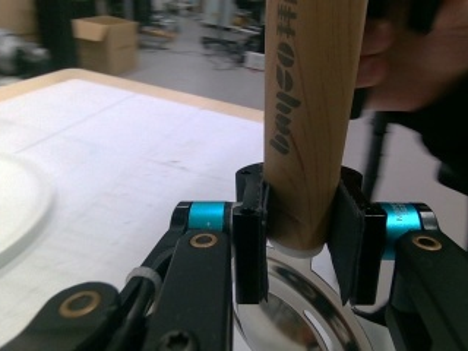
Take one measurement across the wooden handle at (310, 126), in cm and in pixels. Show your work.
Actual size: about 2.1 cm
Edge pixels: (265, 125), (345, 128)
Apparent size = sqrt((345 - 265)^2 + (128 - 125)^2) = 80 px
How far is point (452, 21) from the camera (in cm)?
15.1
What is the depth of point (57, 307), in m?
0.05
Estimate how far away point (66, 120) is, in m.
0.45
